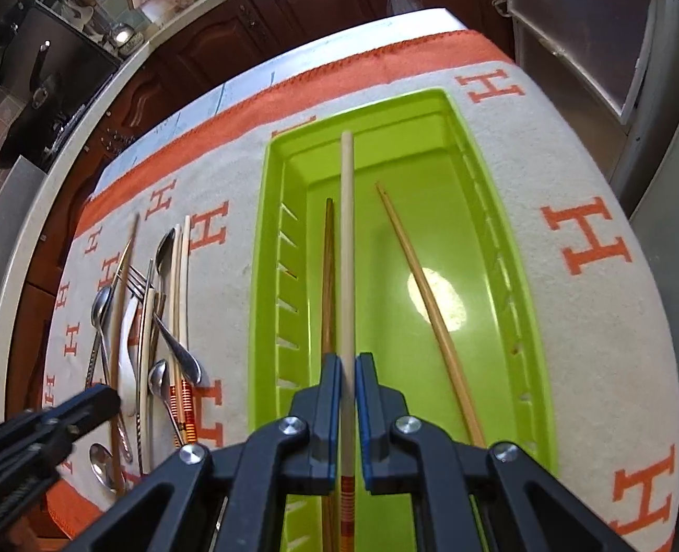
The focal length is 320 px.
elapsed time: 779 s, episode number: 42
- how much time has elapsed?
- 779 seconds have elapsed.
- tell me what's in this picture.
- a black gripper holds a pale stick over a green plastic tray with a couple of chopsticks in it, next to a pile of spoons, a fork and more chopsticks on a white and orange cloth.
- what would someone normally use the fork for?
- it's normally used for picking up and eating food.
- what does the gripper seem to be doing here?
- it seems to be sorting chopsticks from a pile of utensils into a container.
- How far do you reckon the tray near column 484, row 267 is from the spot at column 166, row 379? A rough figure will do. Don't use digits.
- Twenty-three centimetres
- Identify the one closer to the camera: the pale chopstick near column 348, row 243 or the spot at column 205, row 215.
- The pale chopstick near column 348, row 243
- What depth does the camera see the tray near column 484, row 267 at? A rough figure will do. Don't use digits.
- Sixteen centimetres
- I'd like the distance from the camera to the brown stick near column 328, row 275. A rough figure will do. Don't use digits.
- Nineteen centimetres
